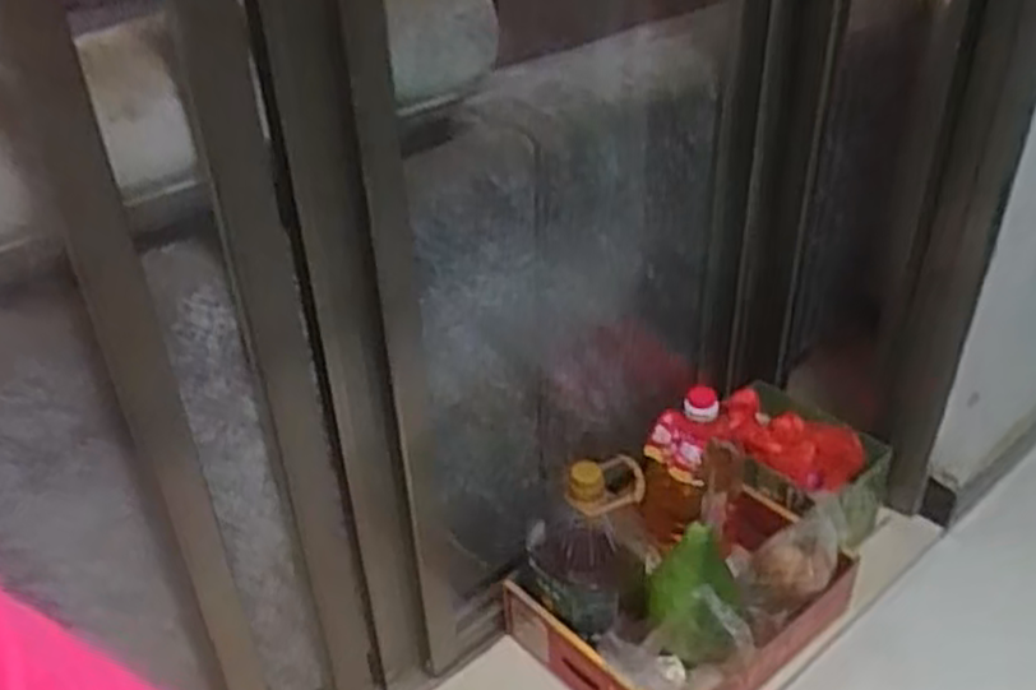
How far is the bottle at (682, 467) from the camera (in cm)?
154.5
